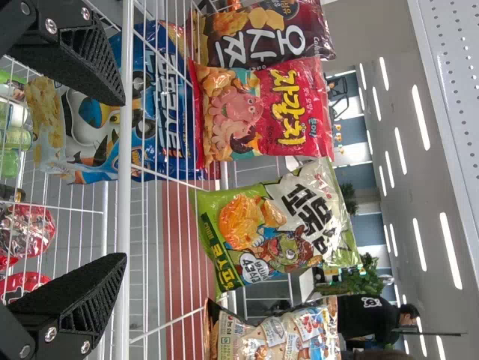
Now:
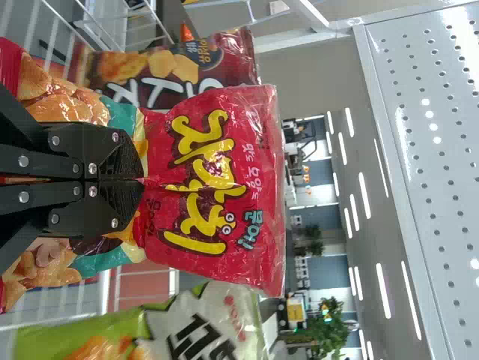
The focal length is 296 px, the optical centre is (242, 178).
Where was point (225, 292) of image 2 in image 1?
[314, 172]
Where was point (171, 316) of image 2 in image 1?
[282, 185]
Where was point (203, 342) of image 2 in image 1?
[305, 198]
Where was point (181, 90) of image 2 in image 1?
[273, 36]
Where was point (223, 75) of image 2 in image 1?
[301, 22]
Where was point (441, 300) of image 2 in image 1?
[466, 162]
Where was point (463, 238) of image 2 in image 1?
out of view
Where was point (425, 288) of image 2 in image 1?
[454, 156]
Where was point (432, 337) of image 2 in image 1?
[458, 185]
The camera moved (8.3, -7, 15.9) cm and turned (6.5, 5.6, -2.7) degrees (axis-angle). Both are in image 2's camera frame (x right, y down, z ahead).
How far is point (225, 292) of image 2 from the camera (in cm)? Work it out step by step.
Match in image 1: (314, 172)
Lens distortion: small
Without the rotation = (314, 172) rotated by (-6.5, -5.6, 2.7) degrees = (284, 208)
Parallax in y = 208 - 292 = -84 px
Pixels from centre = 208 - 178 = 30 px
Depth = (focal length · move down - pixels from centre · move ahead) / parallax = (296 · (-7) - 30 · 15.9) / (-84) = (-2072 - 477) / (-84) = -2549 / (-84) = 30.3 cm
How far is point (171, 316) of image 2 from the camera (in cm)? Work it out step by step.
Match in image 1: (282, 185)
Lens distortion: small
Without the rotation = (282, 185) rotated by (-6.5, -5.6, 2.7) degrees = (252, 220)
Parallax in y = 220 - 316 = -96 px
Pixels from centre = 220 - 178 = 42 px
Depth = (focal length · move down - pixels from centre · move ahead) / parallax = (296 · (-7) - 42 · 15.9) / (-96) = (-2072 - 667.8) / (-96) = -2739.8 / (-96) = 28.5 cm
